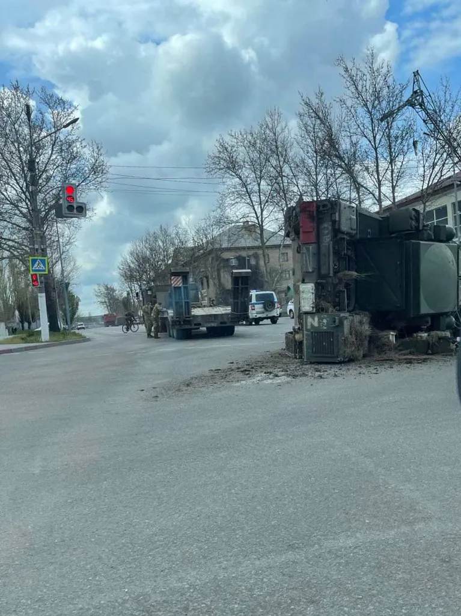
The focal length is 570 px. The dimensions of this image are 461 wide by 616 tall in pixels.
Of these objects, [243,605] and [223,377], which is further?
[223,377]

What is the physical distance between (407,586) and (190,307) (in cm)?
1848

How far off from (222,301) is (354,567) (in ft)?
68.8

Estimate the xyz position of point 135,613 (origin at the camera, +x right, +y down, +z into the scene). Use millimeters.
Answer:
(-463, 1490, 2773)

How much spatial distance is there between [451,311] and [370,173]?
50.0 ft

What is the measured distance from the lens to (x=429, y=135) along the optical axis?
23531 millimetres

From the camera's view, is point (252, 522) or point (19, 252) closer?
point (252, 522)

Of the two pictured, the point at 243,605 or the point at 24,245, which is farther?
the point at 24,245

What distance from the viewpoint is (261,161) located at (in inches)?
1694

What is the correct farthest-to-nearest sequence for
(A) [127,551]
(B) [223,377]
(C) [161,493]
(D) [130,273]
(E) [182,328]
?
(D) [130,273] > (E) [182,328] > (B) [223,377] > (C) [161,493] > (A) [127,551]

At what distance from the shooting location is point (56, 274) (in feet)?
203

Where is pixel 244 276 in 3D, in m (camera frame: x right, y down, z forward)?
(0.56, -1.23, 21.92)

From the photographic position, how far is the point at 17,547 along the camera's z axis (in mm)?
3592

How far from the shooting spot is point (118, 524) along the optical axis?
3871 mm

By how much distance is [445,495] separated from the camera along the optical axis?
4039 mm

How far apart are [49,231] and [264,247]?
751 inches

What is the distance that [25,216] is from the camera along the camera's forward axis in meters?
30.2

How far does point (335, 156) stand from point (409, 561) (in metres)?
24.6

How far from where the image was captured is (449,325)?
40.3ft

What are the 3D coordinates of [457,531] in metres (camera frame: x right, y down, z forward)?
(1.38, 1.37, 3.47)

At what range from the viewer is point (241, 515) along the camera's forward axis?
389 cm

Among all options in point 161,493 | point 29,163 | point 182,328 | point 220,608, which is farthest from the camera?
point 29,163

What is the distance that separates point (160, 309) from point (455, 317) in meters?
14.7
